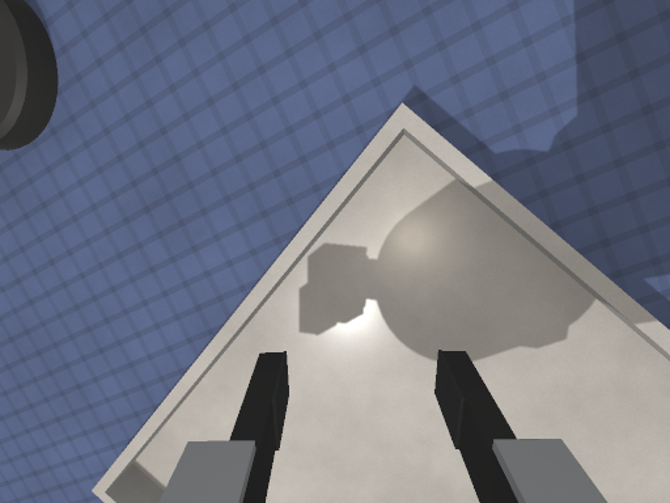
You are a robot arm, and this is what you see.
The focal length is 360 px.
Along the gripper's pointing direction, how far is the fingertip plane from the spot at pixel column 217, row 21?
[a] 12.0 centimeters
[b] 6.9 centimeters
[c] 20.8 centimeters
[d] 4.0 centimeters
b
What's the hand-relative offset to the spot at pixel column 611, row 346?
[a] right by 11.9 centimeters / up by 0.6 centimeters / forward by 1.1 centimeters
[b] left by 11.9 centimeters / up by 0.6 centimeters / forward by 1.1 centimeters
a
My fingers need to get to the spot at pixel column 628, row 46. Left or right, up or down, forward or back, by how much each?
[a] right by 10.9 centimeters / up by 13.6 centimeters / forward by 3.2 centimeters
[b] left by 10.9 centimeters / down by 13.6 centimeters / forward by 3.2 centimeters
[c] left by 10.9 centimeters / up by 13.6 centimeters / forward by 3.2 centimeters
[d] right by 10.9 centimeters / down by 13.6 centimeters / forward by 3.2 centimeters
a
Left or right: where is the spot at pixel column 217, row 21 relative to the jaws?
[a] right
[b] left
b
